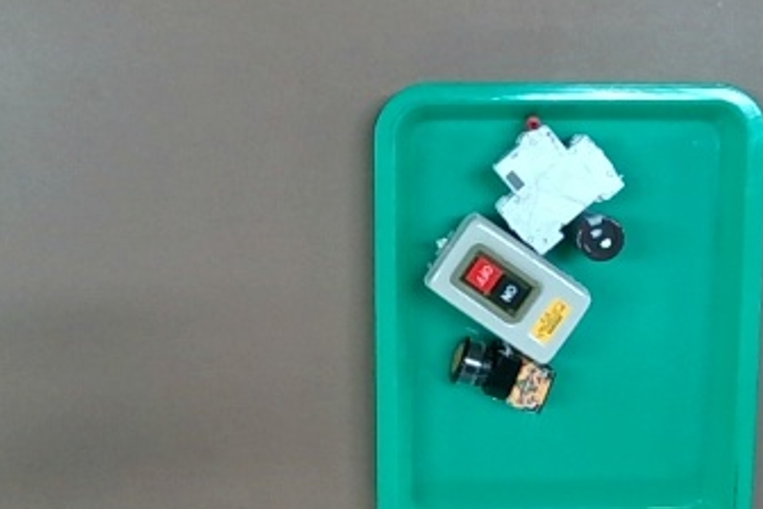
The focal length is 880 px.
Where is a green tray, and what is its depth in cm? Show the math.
Pixel: (636, 457)
Edges: (378, 321), (759, 321)
Size in pixels = 759 - 378 = 381 px
True size ≈ 26.1 cm
Depth = focal length · true size / size in pixels = 880 · 26.1 / 381 = 60.3 cm
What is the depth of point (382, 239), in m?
0.59
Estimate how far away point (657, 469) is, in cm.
63.3
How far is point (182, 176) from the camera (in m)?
0.61
